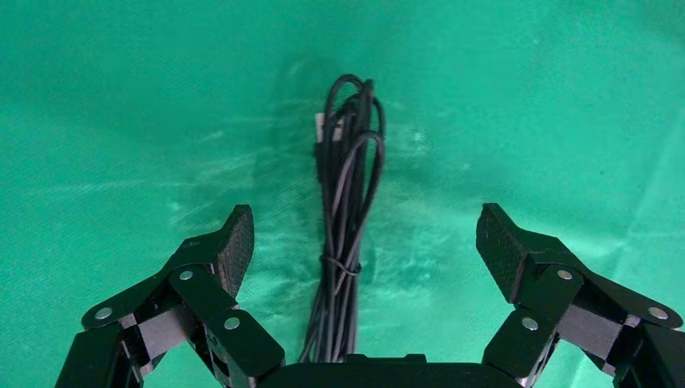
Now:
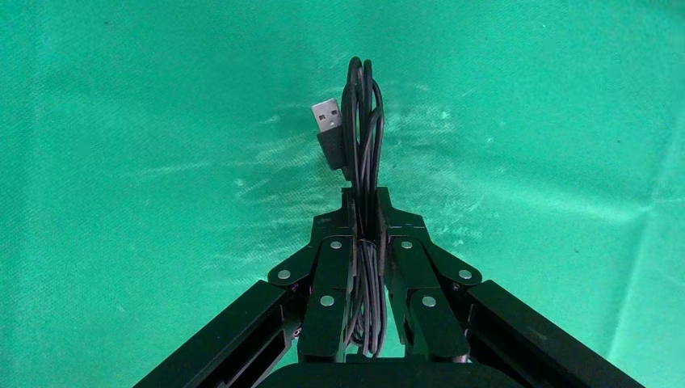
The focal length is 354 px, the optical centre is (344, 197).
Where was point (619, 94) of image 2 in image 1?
[608, 121]
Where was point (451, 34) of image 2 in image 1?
[431, 43]
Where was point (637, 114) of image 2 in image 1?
[624, 144]
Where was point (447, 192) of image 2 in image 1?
[416, 222]
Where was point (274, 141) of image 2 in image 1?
[217, 160]
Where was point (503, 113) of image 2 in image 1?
[484, 137]
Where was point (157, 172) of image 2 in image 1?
[70, 191]
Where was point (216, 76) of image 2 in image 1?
[145, 78]
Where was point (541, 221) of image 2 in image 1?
hidden
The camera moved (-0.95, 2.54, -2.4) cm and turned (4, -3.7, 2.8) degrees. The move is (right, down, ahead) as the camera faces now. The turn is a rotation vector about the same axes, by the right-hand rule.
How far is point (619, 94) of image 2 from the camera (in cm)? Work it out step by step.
Match in image 1: (608, 121)
Lens distortion: small
Corrected for the turn = (608, 121) rotated by (-4, 3.7, -2.8) degrees = (638, 129)
Disparity in y = 129 - 94 = 35 px
Pixels from centre = 129 - 197 = -68 px
Depth = (focal length * move down - pixels from centre * move ahead) / disparity = (354 * 2.54 - (-68) * (-2.4)) / 35 = (899.16 - 163.2) / 35 = 735.96 / 35 = 21.0 cm
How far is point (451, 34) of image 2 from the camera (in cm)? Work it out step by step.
Match in image 1: (431, 43)
Lens distortion: small
Corrected for the turn = (431, 43) rotated by (-4, 3.7, -2.8) degrees = (446, 65)
Disparity in y = 65 - 34 = 31 px
Pixels from centre = 65 - 197 = -132 px
Depth = (focal length * move down - pixels from centre * move ahead) / disparity = (354 * 2.54 - (-132) * (-2.4)) / 31 = (899.16 - 316.8) / 31 = 582.36 / 31 = 18.8 cm
